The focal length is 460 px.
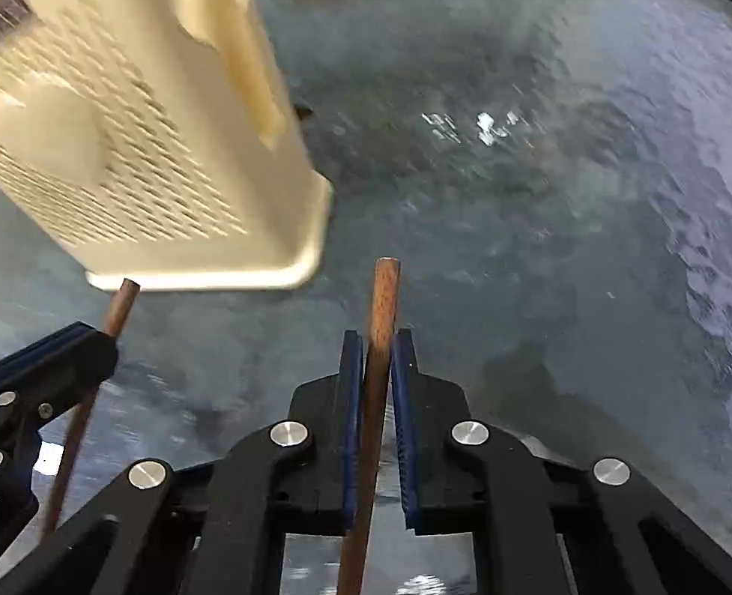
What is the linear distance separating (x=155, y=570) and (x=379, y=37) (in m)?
0.325

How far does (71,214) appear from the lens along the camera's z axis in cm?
16.3

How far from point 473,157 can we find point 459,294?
7.4 centimetres

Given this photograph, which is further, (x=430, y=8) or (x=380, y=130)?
(x=430, y=8)

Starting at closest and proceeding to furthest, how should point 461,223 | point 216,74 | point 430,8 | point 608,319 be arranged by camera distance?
point 216,74, point 608,319, point 461,223, point 430,8

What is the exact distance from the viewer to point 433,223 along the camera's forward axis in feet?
0.626

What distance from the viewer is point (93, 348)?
0.136m

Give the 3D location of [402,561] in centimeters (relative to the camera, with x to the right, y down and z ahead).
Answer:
(1.1, 8.3, 12.7)

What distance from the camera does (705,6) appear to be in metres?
0.232

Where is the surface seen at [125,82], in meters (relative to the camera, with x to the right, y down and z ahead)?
(-0.066, -0.056, 0.103)

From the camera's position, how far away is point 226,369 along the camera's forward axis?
0.586ft

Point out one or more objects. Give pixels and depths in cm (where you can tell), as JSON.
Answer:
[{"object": "lighter chopstick", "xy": [374, 401]}, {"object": "bench", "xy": [637, 206], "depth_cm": 16.8}]

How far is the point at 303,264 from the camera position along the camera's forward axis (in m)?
0.189

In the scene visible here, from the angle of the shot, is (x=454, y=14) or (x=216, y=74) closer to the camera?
(x=216, y=74)

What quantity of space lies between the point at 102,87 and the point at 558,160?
0.185 metres

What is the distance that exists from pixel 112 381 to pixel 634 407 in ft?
0.691

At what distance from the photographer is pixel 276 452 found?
78 millimetres

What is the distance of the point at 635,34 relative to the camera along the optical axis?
0.229 meters
